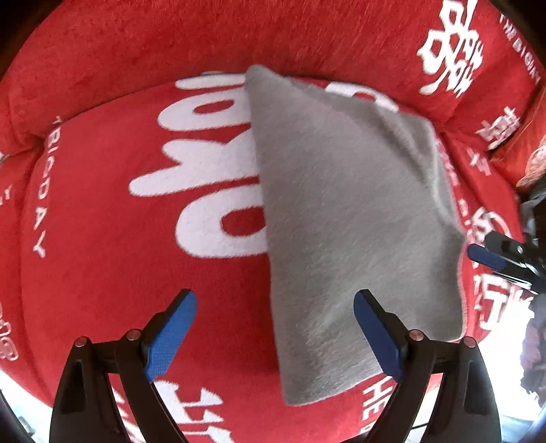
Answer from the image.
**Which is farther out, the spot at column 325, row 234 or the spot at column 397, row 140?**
The more distant is the spot at column 397, row 140.

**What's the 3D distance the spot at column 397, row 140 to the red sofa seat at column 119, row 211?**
The distance is about 29 cm.

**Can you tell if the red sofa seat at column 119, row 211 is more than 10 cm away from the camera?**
yes

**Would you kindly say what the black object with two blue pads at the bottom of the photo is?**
It is a gripper with two fingers.

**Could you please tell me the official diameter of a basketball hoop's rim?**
A standard basketball rim is 18 inches, or about 46 centimetres, in diameter.

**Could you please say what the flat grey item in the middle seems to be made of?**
It seems to be made of soft fabric.

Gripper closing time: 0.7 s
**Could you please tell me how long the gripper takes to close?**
0.7 seconds

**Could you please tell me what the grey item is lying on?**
A red cushioned surface with white lettering

